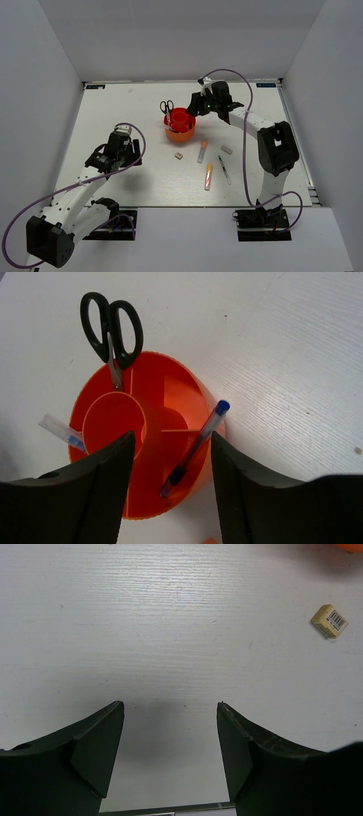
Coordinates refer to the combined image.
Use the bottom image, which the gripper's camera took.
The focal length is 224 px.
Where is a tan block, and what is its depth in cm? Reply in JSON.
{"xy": [329, 621], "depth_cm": 23.8}
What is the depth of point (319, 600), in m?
0.244
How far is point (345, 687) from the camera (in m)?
0.274
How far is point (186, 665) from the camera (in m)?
0.240
